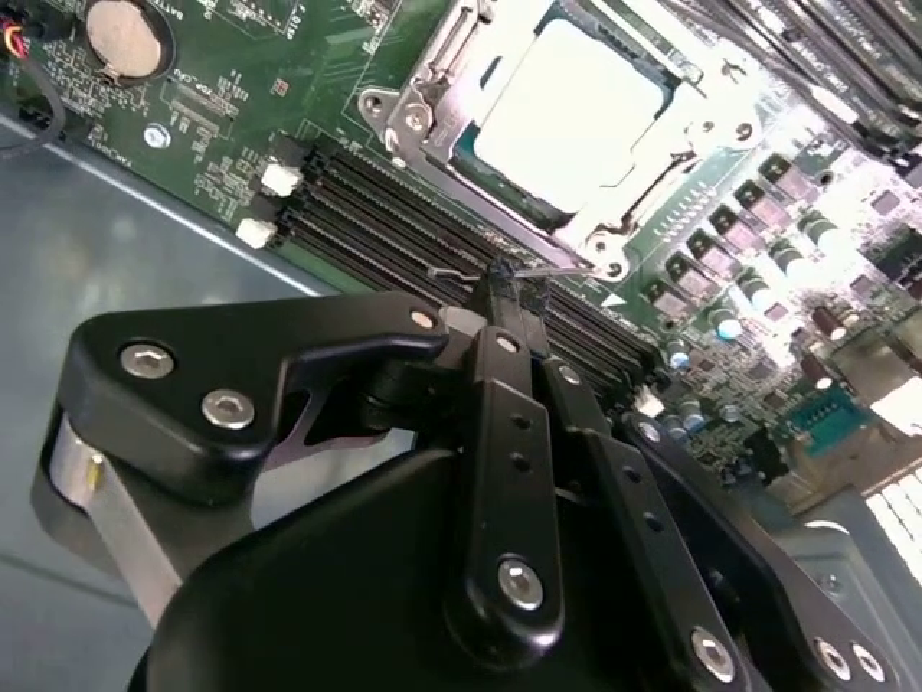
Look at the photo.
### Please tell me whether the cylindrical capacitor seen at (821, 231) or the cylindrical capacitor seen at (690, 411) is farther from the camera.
the cylindrical capacitor seen at (690, 411)

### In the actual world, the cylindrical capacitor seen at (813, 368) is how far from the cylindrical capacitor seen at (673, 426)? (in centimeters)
5.4 centimetres

